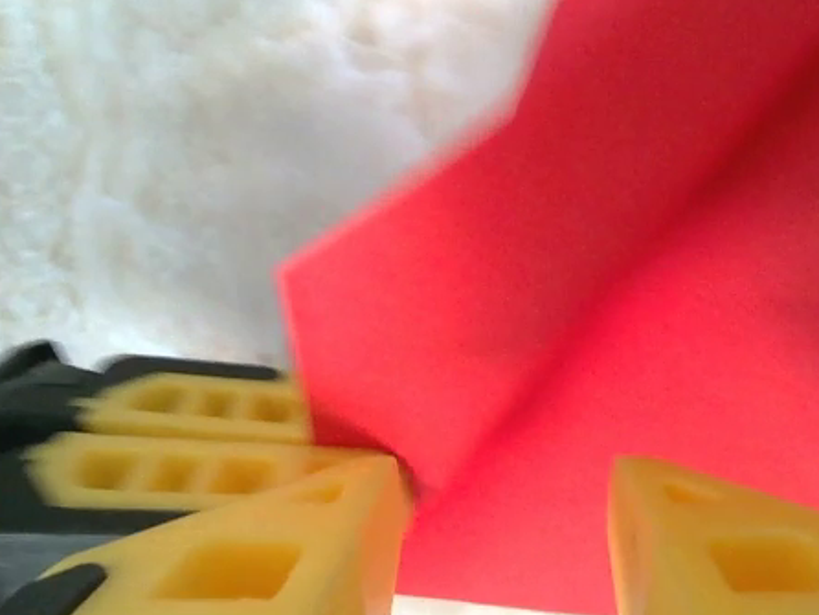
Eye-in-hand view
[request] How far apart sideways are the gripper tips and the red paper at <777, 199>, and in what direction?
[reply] It's 43 mm to the right.
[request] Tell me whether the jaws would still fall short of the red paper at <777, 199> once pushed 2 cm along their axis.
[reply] yes
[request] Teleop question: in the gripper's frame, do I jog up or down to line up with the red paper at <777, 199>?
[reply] Shift up.
